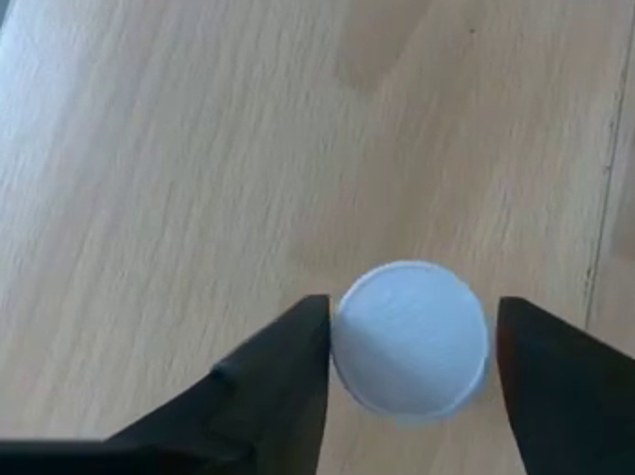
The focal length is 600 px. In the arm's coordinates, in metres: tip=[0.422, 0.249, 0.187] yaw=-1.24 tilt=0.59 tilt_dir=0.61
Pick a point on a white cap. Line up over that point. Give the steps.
White cap: at (409, 337)
Where the gripper would land: (425, 325)
Error right in the image ≈ -0.001 m
Error up in the image ≈ -0.003 m
Image right, in the arm's axes = (cos(yaw), sin(yaw)) = (cos(-1.24), sin(-1.24)) = (0.325, -0.946)
Image up, in the arm's axes = (-sin(yaw), cos(yaw)) = (0.946, 0.325)
Move = error right * image right + error up * image up = -0.001 * (0.325, -0.946) + (-0.003) * (0.946, 0.325) = (-0.003, 0.000) m
Goal = tip + move = (0.422, 0.249) + (-0.003, 0.000) = (0.419, 0.249) m
Distance to move = sqrt((-0.003)^2 + 0.000^2) = 0.003 m
Lined up already (within 0.02 m)? 0.003 < 0.02, so yes
